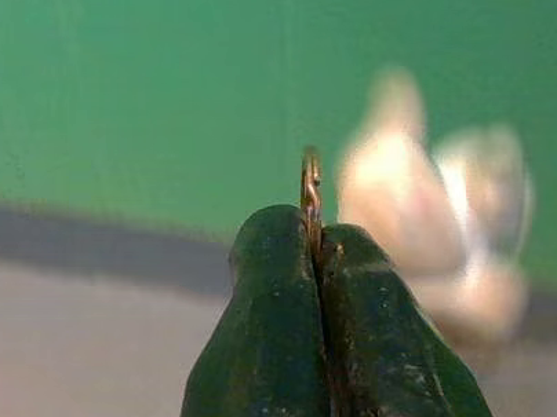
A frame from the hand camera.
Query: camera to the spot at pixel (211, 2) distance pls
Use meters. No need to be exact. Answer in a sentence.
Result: From the viewpoint of this photo, the spot at pixel (211, 2) is 0.19 meters away.
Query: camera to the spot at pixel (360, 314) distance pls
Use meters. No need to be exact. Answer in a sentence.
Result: From the viewpoint of this photo, the spot at pixel (360, 314) is 0.07 meters away.
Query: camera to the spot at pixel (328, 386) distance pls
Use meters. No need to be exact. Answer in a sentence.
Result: From the viewpoint of this photo, the spot at pixel (328, 386) is 0.06 meters away.
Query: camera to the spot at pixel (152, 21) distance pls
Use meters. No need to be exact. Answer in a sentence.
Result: From the viewpoint of this photo, the spot at pixel (152, 21) is 0.20 meters away.
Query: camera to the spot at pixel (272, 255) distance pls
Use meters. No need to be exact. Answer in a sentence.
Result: From the viewpoint of this photo, the spot at pixel (272, 255) is 0.08 meters away.
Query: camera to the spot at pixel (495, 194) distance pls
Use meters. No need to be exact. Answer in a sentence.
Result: From the viewpoint of this photo, the spot at pixel (495, 194) is 0.19 meters away.
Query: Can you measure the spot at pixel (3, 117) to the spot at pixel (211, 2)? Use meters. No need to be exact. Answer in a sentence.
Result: The distance from the spot at pixel (3, 117) to the spot at pixel (211, 2) is 0.12 meters.
